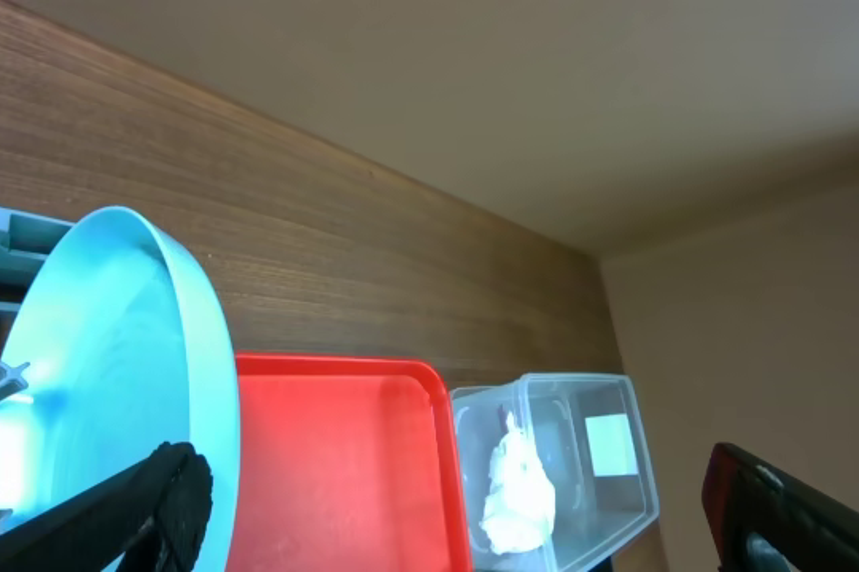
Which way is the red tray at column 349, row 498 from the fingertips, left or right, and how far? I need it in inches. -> left 3.3
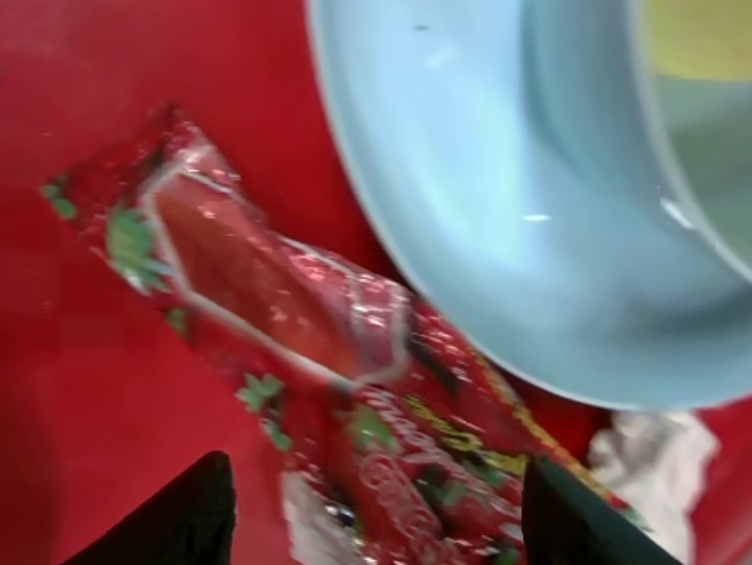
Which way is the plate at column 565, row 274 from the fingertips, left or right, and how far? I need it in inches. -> right 1.8
